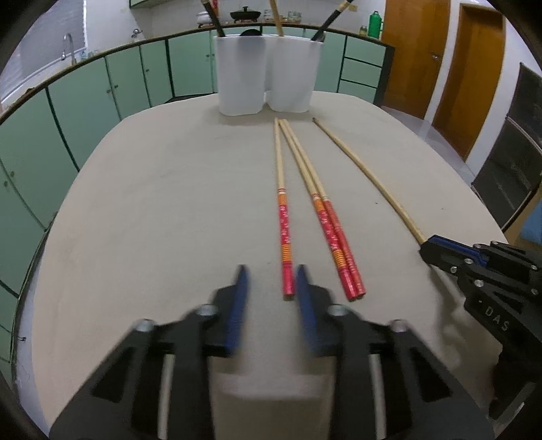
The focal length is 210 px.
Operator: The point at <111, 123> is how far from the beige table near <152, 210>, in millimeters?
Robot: Roughly 1494 mm.
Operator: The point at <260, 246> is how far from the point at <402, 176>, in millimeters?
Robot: Roughly 182 mm.
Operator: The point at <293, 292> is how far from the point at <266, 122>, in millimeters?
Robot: Roughly 227 mm.
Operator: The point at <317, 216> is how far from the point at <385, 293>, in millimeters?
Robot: Roughly 77 mm.
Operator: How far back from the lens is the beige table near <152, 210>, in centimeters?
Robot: It's roughly 15.6 cm from the lens.
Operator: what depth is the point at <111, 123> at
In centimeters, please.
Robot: Approximately 100.8 cm.
